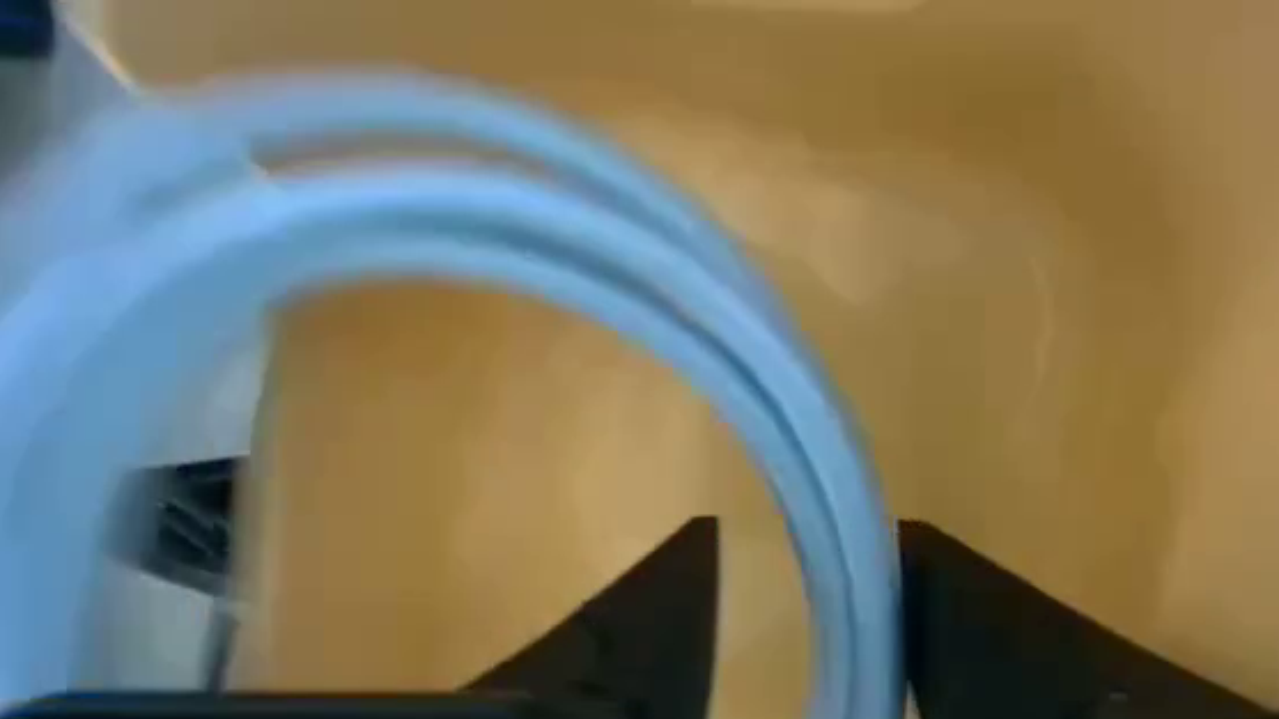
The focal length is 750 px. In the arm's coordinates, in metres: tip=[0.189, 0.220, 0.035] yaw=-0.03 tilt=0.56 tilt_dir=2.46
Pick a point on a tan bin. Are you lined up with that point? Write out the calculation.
Tan bin: pixel (1096, 276)
Where the gripper would land: (889, 508)
Gap right in the picture: about 0.038 m
Gap up in the picture: about 0.043 m
Picture right, in the arm's axes = (cos(yaw), sin(yaw)) = (cos(-0.03), sin(-0.03)) = (1.000, -0.030)
Picture up, in the arm's axes = (-sin(yaw), cos(yaw)) = (0.030, 1.000)
Move = gap right * picture right + gap up * picture up = 0.038 * (1.000, -0.030) + 0.043 * (0.030, 1.000) = (0.039, 0.042) m
New position = tip + move = (0.189, 0.220) + (0.039, 0.042) = (0.228, 0.262) m
Length of the move = sqrt(0.039^2 + 0.042^2) = 0.057 m
Lined up (within 0.02 m)? 0.057 >= 0.02, so no
